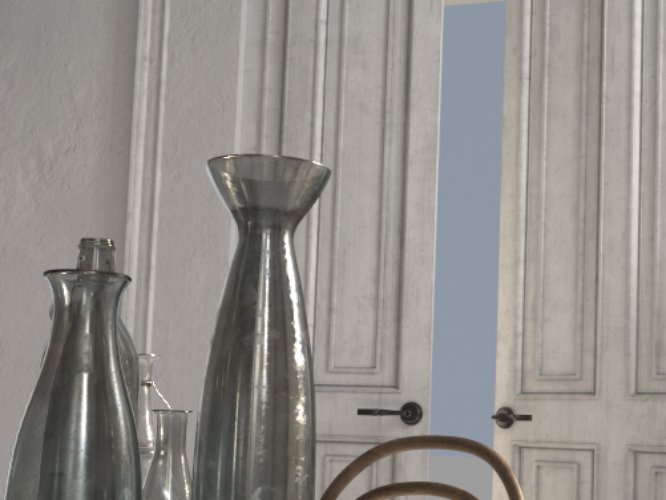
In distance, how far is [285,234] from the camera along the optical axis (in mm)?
1083

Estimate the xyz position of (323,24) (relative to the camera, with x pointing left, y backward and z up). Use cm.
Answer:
(3, -442, 83)

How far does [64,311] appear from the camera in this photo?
35.1 inches

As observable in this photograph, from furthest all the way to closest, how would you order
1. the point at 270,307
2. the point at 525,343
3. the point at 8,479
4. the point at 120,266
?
1. the point at 120,266
2. the point at 525,343
3. the point at 270,307
4. the point at 8,479

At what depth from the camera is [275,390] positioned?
1.03 meters

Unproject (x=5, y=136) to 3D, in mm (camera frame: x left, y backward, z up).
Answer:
(1290, -4874, 446)

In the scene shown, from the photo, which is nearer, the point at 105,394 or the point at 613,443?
the point at 105,394

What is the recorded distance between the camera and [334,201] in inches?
170

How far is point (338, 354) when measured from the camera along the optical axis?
421 centimetres

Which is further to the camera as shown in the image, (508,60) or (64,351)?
(508,60)

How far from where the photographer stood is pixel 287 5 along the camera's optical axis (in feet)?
14.8

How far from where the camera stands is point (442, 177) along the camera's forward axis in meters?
45.3

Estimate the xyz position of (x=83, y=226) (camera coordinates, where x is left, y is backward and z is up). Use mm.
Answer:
(955, -4669, 85)

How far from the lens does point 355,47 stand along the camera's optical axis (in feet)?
14.3

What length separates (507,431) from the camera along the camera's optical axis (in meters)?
4.27

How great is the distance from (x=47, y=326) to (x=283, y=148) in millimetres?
1167

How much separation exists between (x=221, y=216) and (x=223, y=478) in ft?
11.3

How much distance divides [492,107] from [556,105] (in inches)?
1604

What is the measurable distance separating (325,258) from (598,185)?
3.34 ft

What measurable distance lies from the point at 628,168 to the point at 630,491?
3.66 feet

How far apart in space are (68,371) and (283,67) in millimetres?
3675

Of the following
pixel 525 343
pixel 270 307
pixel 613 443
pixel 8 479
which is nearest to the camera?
pixel 8 479

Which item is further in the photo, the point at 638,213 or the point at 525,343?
the point at 525,343
